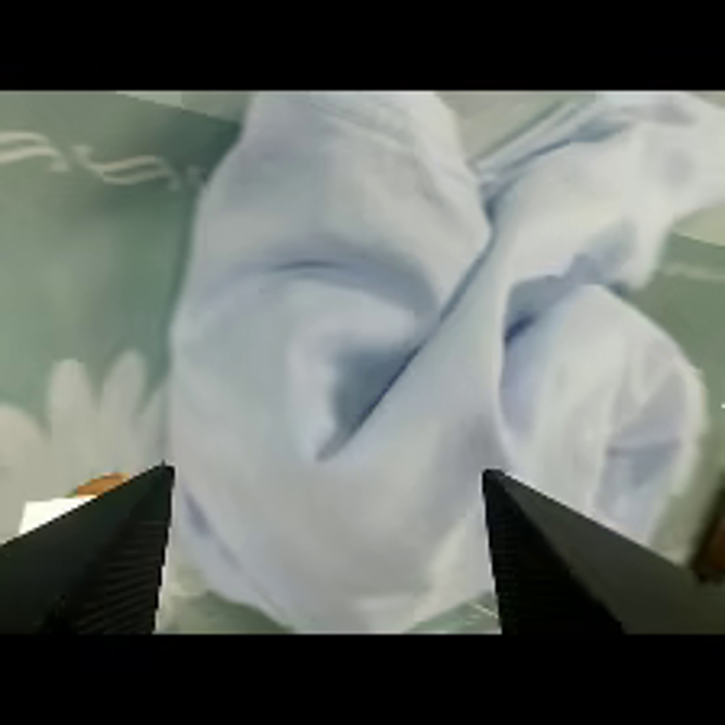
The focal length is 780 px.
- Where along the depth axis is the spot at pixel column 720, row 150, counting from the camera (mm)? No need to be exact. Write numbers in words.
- Four hundred twenty-eight millimetres.
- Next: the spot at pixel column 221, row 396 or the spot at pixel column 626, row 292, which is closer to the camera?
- The spot at pixel column 221, row 396.
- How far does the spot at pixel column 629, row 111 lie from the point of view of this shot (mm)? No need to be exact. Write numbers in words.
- Three hundred sixty millimetres.
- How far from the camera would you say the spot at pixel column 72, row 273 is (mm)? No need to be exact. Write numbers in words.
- Two hundred thirteen millimetres.
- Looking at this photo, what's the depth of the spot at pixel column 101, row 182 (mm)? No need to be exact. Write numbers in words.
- Two hundred ten millimetres.
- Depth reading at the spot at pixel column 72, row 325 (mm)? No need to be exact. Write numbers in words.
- Two hundred eighteen millimetres.
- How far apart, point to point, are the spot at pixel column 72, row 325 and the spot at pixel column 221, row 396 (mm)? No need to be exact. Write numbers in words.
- Fifty-nine millimetres.
